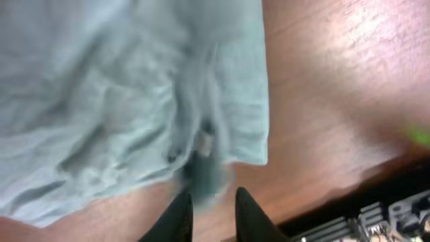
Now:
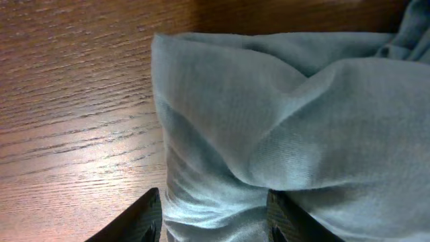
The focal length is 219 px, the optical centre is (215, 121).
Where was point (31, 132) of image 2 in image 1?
out of view
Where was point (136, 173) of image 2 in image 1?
out of view
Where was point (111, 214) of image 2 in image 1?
out of view
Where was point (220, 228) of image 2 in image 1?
out of view
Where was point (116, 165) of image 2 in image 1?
out of view
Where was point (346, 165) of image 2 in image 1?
out of view
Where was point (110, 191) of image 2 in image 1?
out of view
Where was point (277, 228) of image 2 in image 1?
on the gripper
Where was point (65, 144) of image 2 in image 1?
out of view
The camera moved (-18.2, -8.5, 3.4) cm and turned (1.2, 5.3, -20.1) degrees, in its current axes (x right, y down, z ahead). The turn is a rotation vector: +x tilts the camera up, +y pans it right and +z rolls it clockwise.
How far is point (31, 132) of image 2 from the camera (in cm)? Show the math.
Same point in image 1: out of view, so can't triangulate
Depth by eye ~ 11.0 cm
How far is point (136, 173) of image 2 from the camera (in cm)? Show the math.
Same point in image 1: out of view, so can't triangulate
Depth by eye ~ 12.7 cm
